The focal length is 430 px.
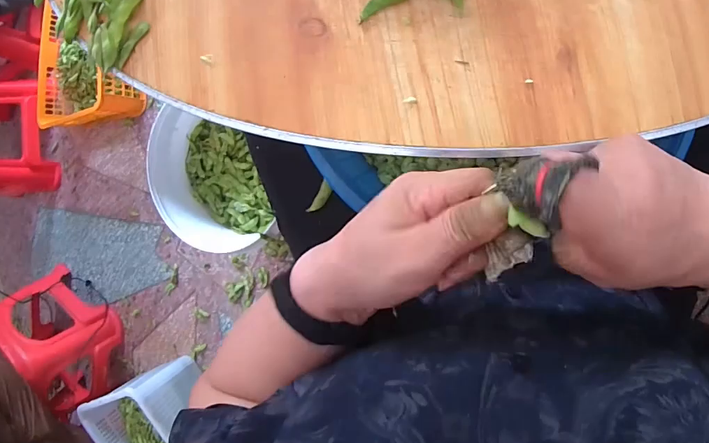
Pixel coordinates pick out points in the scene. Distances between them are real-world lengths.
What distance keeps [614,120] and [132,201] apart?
4.273 feet

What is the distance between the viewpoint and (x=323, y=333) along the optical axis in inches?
10.34

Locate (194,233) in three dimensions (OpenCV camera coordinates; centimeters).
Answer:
(-32.0, 2.9, 80.8)

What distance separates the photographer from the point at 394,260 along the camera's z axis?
0.206 meters

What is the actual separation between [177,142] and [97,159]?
64.6 cm

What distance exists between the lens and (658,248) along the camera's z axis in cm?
15.2

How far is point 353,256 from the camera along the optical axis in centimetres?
21.8

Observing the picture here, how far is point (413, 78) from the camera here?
24.9cm

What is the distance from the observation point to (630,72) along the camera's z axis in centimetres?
21.9

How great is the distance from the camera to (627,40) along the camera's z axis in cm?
21.5

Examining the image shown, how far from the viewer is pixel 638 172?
0.511 feet

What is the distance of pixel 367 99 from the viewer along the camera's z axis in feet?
0.842

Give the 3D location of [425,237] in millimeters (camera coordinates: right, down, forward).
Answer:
(33, 7, 198)

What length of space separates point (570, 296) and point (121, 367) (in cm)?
151.0

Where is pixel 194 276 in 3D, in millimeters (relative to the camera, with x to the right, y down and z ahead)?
(-473, 165, 1188)
